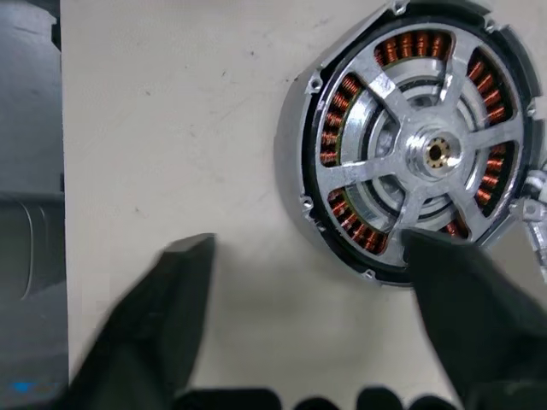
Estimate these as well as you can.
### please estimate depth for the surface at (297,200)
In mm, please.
110 millimetres

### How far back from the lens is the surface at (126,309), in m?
0.064 metres

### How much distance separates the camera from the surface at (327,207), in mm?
102 millimetres

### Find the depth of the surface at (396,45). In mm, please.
103 millimetres

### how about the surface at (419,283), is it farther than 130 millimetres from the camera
no

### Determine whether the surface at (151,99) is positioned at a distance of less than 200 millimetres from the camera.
yes

